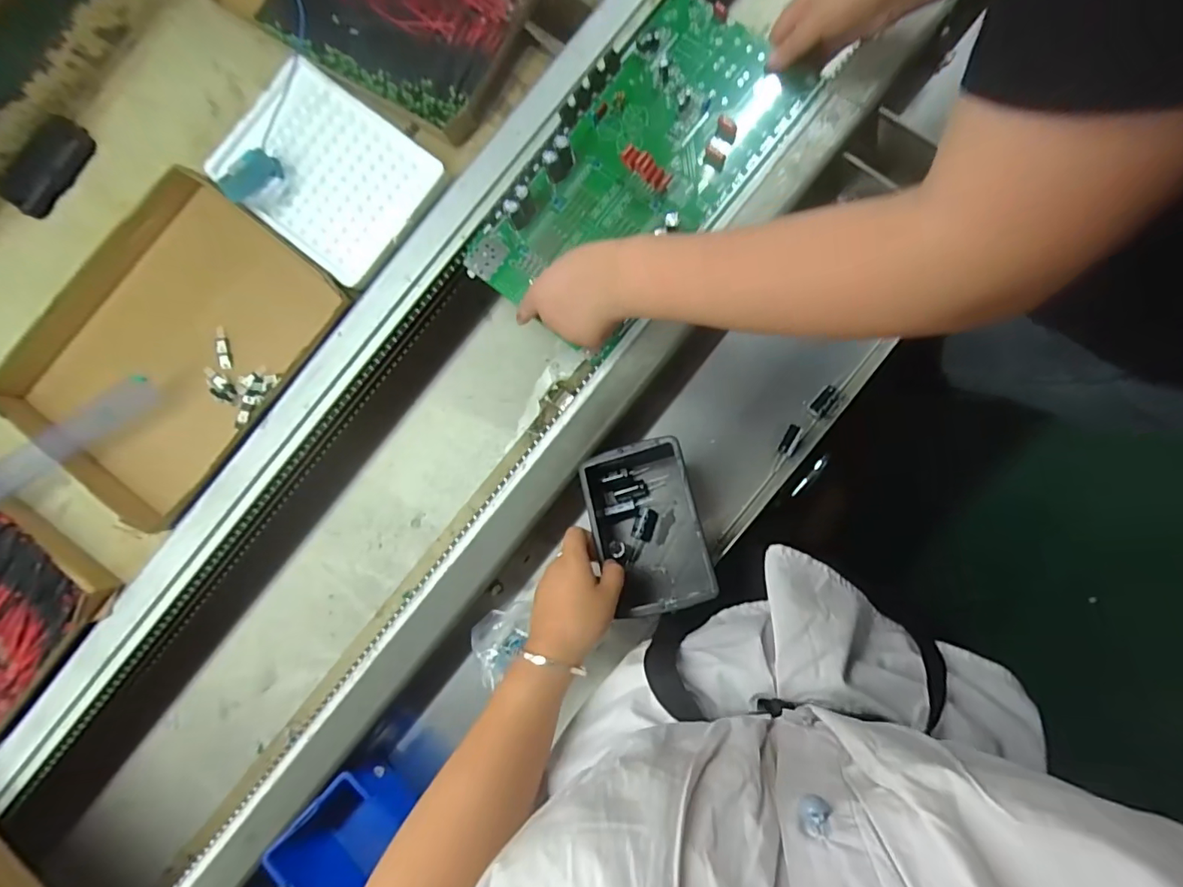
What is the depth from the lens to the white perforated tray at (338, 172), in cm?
51.9
